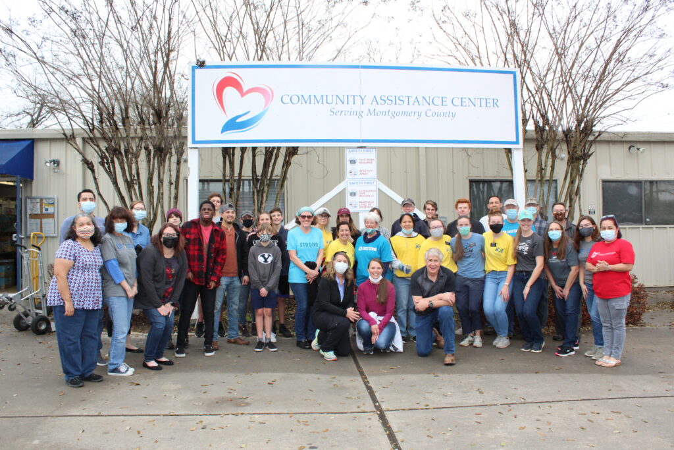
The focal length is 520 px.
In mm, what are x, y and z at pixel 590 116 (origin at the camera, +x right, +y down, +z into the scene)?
(4326, -1856, 8852)

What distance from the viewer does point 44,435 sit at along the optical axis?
3.85 metres

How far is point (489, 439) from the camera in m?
3.75

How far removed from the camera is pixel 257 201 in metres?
9.26

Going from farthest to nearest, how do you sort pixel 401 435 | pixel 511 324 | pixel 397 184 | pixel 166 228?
pixel 397 184 → pixel 511 324 → pixel 166 228 → pixel 401 435

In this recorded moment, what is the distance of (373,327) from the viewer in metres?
5.99

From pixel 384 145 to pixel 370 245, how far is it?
6.56 feet

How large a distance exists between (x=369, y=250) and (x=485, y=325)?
7.30 ft

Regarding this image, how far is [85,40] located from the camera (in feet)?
26.5

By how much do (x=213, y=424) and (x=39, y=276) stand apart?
440 cm

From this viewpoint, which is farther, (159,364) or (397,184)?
(397,184)

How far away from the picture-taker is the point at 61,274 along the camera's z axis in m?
4.76

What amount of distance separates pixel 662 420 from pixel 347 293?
3.30m

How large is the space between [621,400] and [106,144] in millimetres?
8642

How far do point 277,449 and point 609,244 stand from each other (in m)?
4.15

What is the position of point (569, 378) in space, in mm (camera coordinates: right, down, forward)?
(2340, 1542, 5207)

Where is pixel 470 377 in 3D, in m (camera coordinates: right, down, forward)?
(1.36, 1.55, 5.27)

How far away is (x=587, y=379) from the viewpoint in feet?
17.0

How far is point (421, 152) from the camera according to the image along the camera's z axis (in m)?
10.6

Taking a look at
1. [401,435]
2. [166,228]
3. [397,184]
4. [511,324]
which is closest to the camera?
[401,435]

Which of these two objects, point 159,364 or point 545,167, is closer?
point 159,364

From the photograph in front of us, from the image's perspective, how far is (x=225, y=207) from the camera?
6.62 metres

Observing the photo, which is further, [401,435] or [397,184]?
[397,184]
